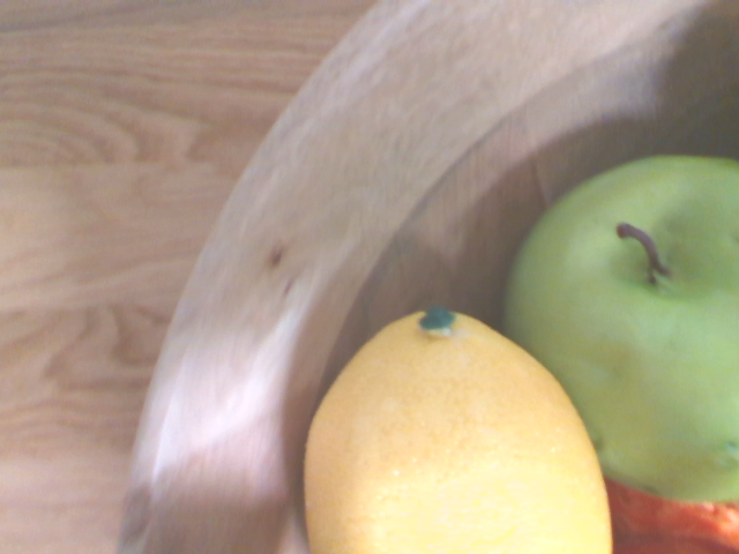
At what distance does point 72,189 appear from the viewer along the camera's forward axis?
256 mm

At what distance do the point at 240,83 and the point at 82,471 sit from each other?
15.0 cm

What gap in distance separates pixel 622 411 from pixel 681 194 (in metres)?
0.060

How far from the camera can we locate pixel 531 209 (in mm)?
230

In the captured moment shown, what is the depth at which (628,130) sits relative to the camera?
9.07 inches

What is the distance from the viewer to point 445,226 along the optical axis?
0.226 m

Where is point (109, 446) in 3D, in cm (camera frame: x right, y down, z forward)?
(-9.2, 5.9, 25.0)

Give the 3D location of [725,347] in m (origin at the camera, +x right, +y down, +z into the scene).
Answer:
(0.083, 0.016, 0.165)

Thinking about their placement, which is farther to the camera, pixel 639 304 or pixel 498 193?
pixel 498 193

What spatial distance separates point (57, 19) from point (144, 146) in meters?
0.058

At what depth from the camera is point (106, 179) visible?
25.6 centimetres

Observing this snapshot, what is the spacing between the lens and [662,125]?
0.231 meters

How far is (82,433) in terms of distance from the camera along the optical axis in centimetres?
25.0

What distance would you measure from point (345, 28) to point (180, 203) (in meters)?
0.088

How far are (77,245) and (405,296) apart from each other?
122 millimetres

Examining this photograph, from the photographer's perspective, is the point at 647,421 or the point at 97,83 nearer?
the point at 647,421

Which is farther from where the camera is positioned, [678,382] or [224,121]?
[224,121]

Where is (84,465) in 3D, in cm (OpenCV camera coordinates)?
(-10.0, 6.6, 25.0)

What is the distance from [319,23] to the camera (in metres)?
0.256

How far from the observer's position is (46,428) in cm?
25.1
